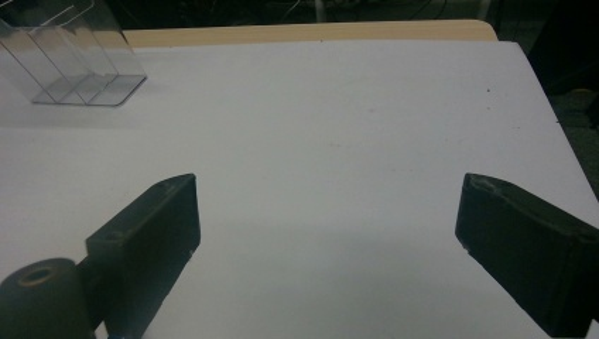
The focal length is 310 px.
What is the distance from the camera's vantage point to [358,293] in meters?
0.166

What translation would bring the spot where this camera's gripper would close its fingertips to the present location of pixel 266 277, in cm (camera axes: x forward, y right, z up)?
(6.6, -2.8, -5.7)

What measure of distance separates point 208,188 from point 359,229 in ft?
0.374

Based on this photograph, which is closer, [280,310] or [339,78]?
[280,310]

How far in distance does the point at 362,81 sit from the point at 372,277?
0.616ft

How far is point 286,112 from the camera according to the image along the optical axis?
0.903ft

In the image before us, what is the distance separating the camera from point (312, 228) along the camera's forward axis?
19.5 centimetres

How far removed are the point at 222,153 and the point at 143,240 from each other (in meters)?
0.190

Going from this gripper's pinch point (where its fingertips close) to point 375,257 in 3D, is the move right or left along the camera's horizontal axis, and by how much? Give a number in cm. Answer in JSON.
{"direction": "right", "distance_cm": 3.5}

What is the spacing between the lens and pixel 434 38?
36.1cm

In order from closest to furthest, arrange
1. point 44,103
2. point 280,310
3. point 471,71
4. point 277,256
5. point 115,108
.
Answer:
1. point 280,310
2. point 277,256
3. point 471,71
4. point 115,108
5. point 44,103

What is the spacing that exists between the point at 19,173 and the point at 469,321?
0.361 m

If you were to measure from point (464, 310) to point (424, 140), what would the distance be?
0.400 ft

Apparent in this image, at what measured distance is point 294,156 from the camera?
9.40 inches

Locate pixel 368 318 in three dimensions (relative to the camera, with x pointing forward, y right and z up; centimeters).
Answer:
(15.7, 3.5, -7.7)

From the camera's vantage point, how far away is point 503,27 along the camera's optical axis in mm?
1469

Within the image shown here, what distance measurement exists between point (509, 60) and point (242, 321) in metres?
0.314

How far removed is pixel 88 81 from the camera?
295 mm

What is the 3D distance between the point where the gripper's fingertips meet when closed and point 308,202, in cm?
9.8

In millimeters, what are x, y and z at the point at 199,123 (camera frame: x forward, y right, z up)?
(282, -91, 42)

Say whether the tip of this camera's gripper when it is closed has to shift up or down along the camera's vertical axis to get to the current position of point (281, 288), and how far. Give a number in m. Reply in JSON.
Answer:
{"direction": "down", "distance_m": 0.061}

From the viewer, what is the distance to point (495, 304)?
0.153m

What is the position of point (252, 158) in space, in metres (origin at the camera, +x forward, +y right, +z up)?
(0.243, -0.037, 0.008)

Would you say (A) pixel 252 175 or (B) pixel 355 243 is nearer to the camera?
(B) pixel 355 243

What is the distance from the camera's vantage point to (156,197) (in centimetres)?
7.7

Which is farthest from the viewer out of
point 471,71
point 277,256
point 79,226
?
point 471,71

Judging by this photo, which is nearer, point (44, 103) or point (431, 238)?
point (431, 238)
